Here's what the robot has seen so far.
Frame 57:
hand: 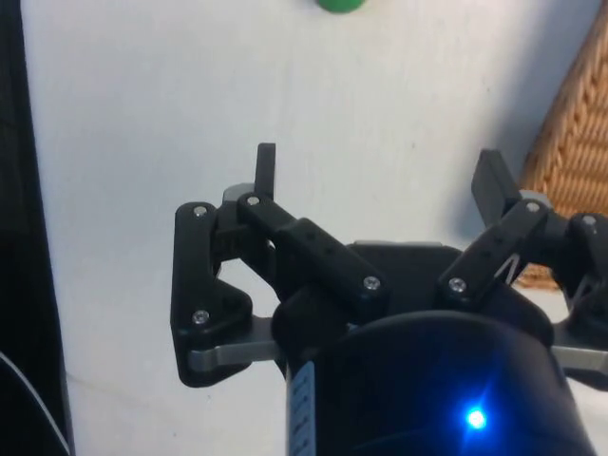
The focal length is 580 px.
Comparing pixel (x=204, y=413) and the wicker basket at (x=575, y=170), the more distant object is pixel (x=204, y=413).
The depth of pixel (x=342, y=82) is 43.6 centimeters.
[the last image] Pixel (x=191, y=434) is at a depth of 70.5 centimeters.
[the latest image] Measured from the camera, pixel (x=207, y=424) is 69.3 centimeters away.
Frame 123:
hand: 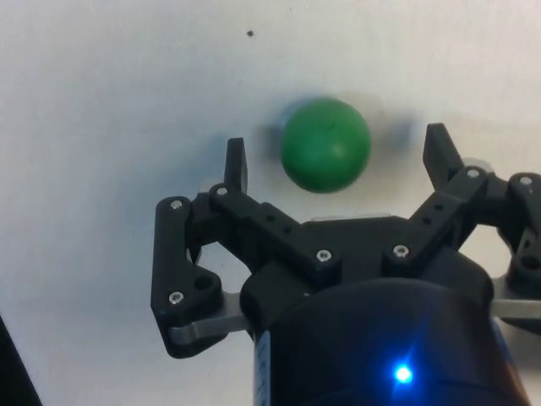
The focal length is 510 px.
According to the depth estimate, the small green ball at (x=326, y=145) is 22.5 centimeters from the camera.
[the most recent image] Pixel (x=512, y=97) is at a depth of 25.1 centimeters.
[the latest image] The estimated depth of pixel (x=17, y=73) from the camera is 25.1 centimeters.
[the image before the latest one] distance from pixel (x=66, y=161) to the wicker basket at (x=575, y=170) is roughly 41.3 centimeters
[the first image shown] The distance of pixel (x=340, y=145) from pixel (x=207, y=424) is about 40.0 centimeters.
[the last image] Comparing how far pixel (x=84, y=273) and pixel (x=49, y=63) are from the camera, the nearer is pixel (x=49, y=63).
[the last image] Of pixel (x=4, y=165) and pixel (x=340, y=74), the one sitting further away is pixel (x=4, y=165).
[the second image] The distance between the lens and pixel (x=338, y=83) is 24.9 centimeters.
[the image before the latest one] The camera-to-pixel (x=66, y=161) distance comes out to 47.6 centimeters.
